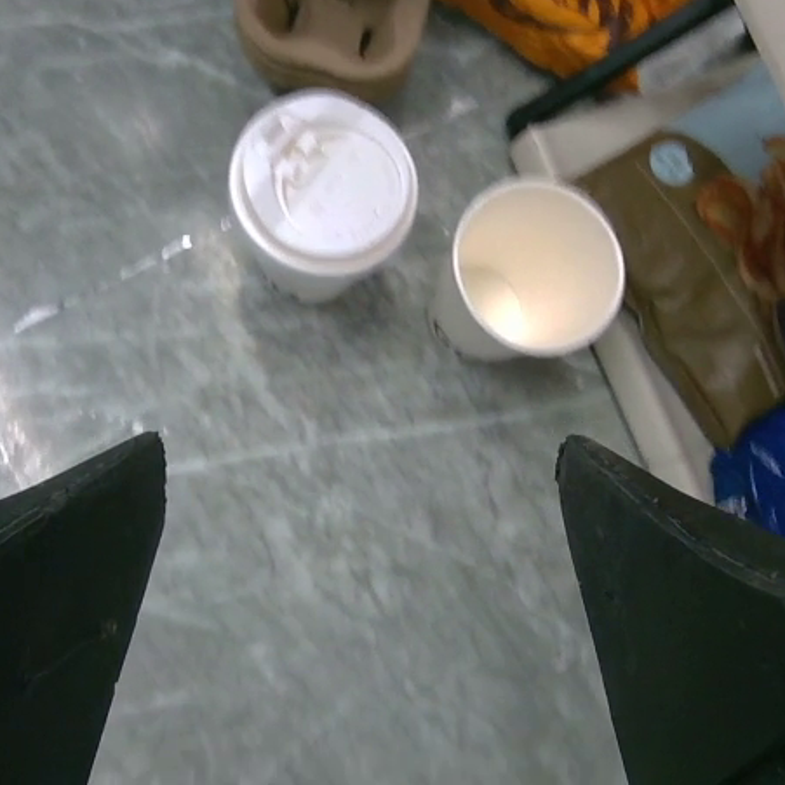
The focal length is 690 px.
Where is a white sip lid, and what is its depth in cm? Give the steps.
Position in the image: (324, 185)
Opposite edges: (239, 141), (409, 226)
Size in the image = sqrt((409 - 239)^2 + (226 - 141)^2) = 190 px
Physical size: about 8.6 cm
Depth = focal length * physical size / size in the image = 690 * 8.6 / 190 = 31.2 cm
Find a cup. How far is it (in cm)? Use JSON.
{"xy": [533, 272], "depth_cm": 41.0}
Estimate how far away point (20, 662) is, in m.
0.090
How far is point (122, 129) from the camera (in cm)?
42.0
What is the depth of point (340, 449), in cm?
41.4
